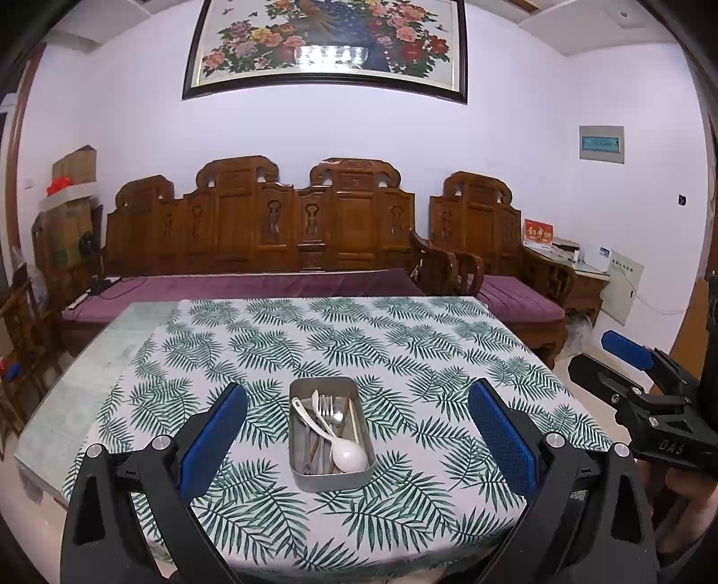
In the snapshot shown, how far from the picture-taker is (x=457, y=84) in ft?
4.174

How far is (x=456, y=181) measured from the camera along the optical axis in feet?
5.038

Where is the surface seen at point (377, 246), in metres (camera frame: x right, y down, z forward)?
(0.108, -0.341, 1.576)

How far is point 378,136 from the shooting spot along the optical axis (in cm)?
141.2

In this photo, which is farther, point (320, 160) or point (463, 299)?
point (320, 160)

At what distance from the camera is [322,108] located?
1.303 meters

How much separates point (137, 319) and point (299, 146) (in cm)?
124.9

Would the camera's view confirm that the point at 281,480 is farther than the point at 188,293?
No

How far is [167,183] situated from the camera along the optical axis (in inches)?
51.82

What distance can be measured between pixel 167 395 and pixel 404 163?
1.616 m

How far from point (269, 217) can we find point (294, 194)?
0.639 feet

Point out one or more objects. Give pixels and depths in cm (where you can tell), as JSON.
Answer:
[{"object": "table", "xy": [404, 342], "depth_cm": 72.9}, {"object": "fork", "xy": [326, 407], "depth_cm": 49.3}, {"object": "carved wooden sofa", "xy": [269, 234], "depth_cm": 148.5}, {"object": "grey metal tray", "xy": [299, 470]}, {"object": "white spoon", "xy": [347, 455], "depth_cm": 37.5}]

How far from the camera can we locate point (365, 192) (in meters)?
1.507

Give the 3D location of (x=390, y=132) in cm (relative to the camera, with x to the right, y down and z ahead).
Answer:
(18.8, -103.1, 140.5)

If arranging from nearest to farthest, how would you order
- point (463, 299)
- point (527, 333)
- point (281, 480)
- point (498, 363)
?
point (281, 480), point (498, 363), point (463, 299), point (527, 333)

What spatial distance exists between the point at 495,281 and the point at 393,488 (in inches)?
58.42

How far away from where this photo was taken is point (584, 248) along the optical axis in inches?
60.81

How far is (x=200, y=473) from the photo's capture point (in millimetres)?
68
